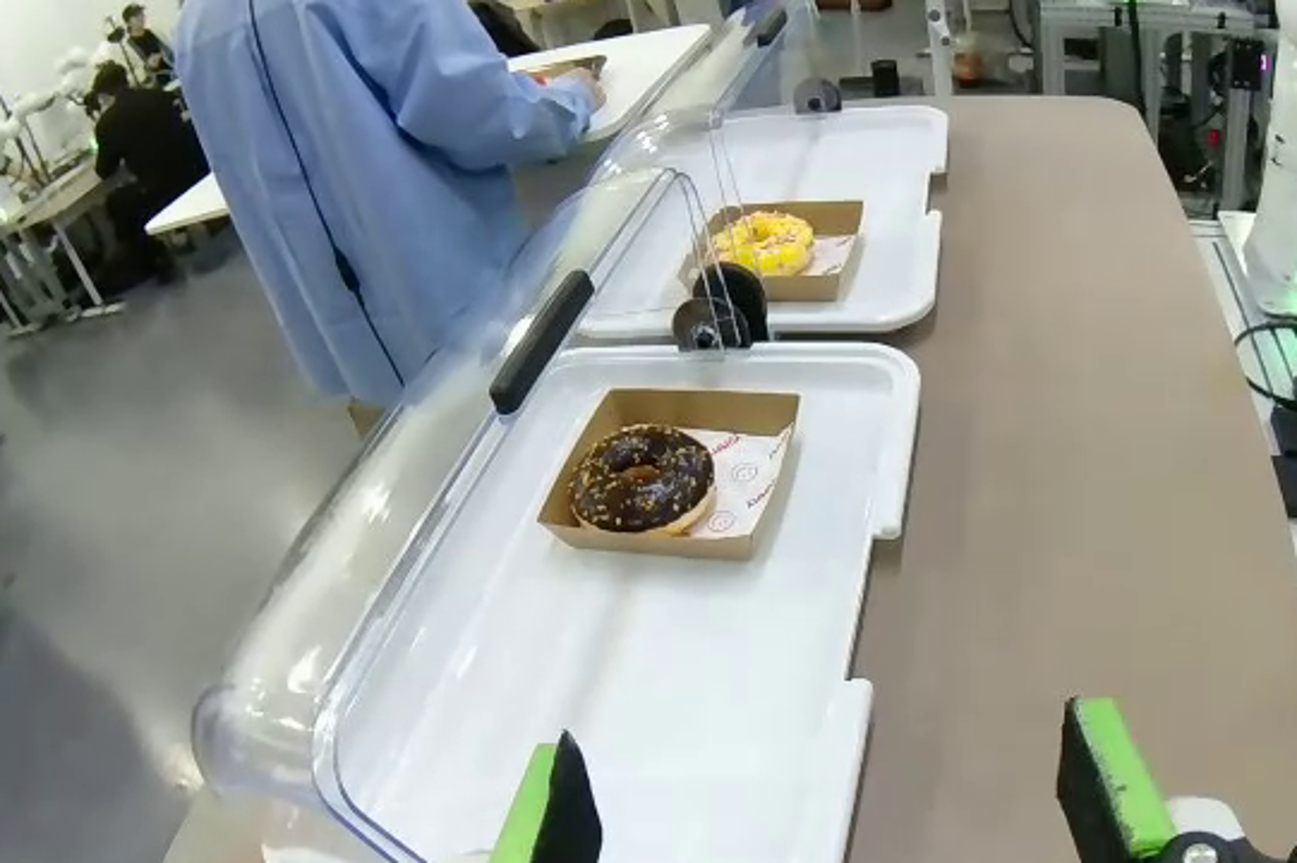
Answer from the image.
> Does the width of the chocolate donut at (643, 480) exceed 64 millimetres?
yes
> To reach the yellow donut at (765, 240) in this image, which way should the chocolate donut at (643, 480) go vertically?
up
